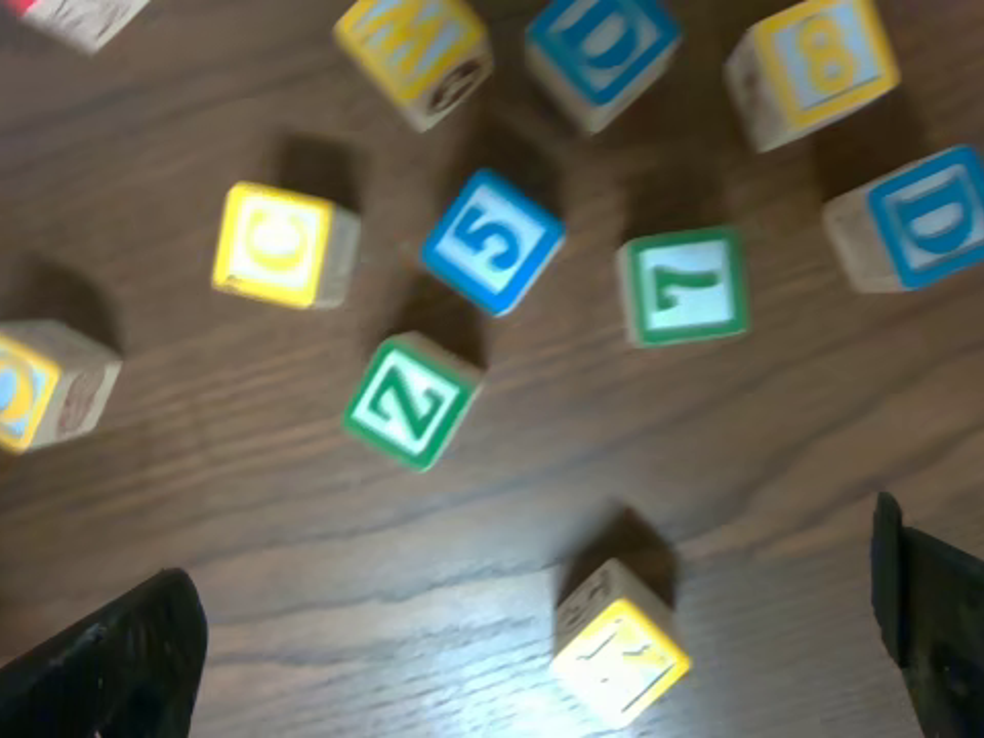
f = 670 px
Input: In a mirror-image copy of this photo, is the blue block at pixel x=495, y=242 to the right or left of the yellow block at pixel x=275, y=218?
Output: left
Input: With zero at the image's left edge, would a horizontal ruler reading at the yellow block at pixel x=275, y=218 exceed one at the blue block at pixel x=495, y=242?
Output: no
